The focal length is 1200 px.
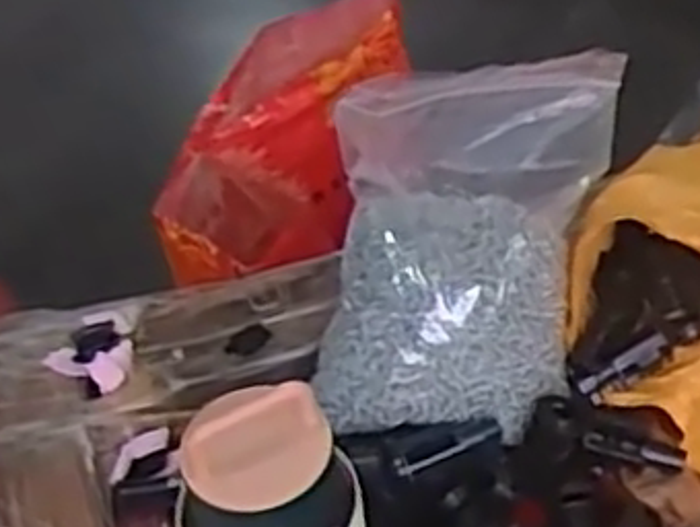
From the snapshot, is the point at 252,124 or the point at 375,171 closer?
the point at 375,171

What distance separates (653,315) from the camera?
2.057ft

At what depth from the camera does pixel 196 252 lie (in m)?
0.799

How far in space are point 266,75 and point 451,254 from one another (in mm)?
440

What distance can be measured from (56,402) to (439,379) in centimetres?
20.4

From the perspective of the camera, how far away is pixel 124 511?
59.4 centimetres

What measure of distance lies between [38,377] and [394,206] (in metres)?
0.208

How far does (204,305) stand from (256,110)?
324mm

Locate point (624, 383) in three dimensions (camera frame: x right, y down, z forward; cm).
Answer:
(14.2, 6.2, 60.8)

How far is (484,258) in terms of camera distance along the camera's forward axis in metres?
0.580

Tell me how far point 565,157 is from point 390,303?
132mm

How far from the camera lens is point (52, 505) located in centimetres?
58.8

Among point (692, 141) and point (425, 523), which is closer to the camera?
point (425, 523)

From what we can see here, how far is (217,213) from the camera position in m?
0.976

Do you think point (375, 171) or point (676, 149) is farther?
point (676, 149)

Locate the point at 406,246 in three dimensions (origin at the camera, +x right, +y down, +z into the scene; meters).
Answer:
(0.028, -0.009, 0.583)

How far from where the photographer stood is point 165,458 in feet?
2.032

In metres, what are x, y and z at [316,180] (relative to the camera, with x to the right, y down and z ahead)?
(-0.027, -0.069, 0.991)

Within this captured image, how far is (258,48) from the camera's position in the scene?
0.973m

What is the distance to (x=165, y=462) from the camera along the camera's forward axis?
618mm

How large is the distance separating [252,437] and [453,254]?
5.86 inches

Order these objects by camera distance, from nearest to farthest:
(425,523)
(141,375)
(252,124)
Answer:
(425,523)
(141,375)
(252,124)

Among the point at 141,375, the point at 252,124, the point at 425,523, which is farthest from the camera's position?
the point at 252,124
